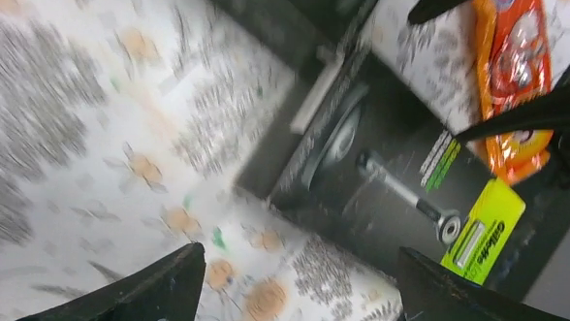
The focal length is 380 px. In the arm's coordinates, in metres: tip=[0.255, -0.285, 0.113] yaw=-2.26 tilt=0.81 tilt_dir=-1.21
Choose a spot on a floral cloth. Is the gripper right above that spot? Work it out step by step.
Floral cloth: at (139, 97)
Spot straight below the gripper: (229, 210)
Offset right in the image: about -0.046 m
Offset up in the image: about 0.064 m
Image right, in the arm's axes = (cos(yaw), sin(yaw)) = (cos(-2.26), sin(-2.26)) = (-0.636, -0.772)
Image up, in the arm's axes = (-sin(yaw), cos(yaw)) = (0.772, -0.636)
Move = offset right * image right + offset up * image up = -0.046 * (-0.636, -0.772) + 0.064 * (0.772, -0.636) = (0.079, -0.005) m
Target = tip + move = (0.255, -0.285) + (0.079, -0.005) = (0.334, -0.290) m
Length of the move = sqrt(0.079^2 + (-0.005)^2) = 0.079 m
Lined up (within 0.02 m)? 0.079 >= 0.02, so no
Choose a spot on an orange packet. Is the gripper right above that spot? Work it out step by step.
Orange packet: at (514, 64)
Spot straight below the gripper: (229, 210)
Offset right in the image: about 0.214 m
Offset up in the image: about 0.099 m
Image right, in the arm's axes = (cos(yaw), sin(yaw)) = (cos(-2.26), sin(-2.26)) = (-0.636, -0.772)
Image up, in the arm's axes = (-sin(yaw), cos(yaw)) = (0.772, -0.636)
Move = offset right * image right + offset up * image up = 0.214 * (-0.636, -0.772) + 0.099 * (0.772, -0.636) = (-0.060, -0.228) m
Target = tip + move = (0.255, -0.285) + (-0.060, -0.228) = (0.195, -0.513) m
Length of the move = sqrt((-0.060)^2 + (-0.228)^2) = 0.236 m
Lined up (within 0.02 m)? 0.236 >= 0.02, so no
